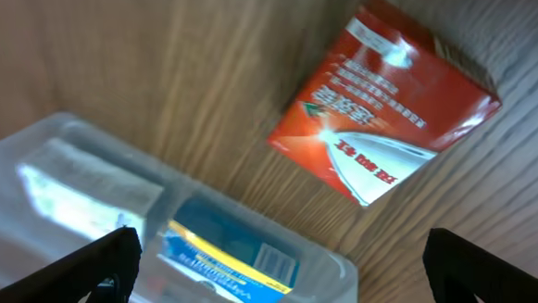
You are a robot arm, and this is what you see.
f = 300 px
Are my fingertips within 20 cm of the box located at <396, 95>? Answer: yes
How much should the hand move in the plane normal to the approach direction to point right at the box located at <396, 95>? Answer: right 5.1 cm, then up 3.2 cm
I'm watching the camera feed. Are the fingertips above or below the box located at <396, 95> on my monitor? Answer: below
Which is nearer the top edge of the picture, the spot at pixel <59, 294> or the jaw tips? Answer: the jaw tips
